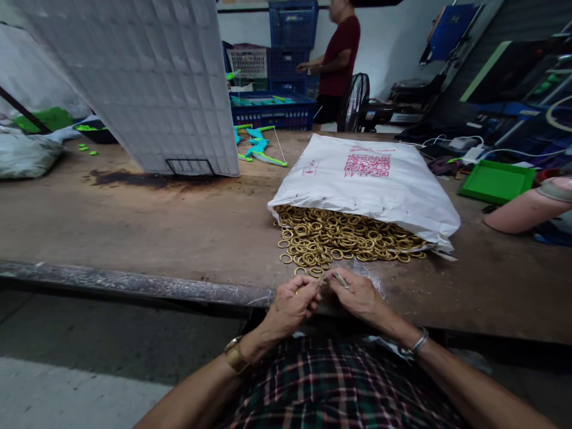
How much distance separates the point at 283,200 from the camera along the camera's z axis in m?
0.445

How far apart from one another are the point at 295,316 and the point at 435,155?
1.037m

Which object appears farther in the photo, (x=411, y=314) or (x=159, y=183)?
(x=159, y=183)

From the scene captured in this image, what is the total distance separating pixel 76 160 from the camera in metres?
0.793

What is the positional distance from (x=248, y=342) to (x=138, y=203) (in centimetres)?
58.8

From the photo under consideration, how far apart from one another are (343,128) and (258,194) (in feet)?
3.015

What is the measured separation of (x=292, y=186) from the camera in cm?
49.8

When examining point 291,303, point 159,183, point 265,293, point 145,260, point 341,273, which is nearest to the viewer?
point 291,303

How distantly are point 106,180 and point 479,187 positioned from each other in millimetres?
1300

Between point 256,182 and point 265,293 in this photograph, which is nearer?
point 265,293

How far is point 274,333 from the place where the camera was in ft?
0.816

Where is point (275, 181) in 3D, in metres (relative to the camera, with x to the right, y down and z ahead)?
(-0.039, -0.159, 0.675)

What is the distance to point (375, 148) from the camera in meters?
0.878

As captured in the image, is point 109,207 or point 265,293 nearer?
point 265,293

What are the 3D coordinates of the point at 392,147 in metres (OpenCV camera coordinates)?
(0.505, -0.425, 0.893)

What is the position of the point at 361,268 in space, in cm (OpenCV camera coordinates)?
(16.0, 15.2, 40.3)

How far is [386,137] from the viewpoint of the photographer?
1033 millimetres

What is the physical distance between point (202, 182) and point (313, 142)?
1.857 ft

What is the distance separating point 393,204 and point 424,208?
0.085 metres

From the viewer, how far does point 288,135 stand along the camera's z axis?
1054 millimetres

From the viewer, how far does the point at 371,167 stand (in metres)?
0.631

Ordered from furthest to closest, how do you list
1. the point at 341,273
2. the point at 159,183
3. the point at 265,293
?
the point at 159,183 > the point at 265,293 > the point at 341,273

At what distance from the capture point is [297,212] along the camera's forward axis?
49.0 centimetres
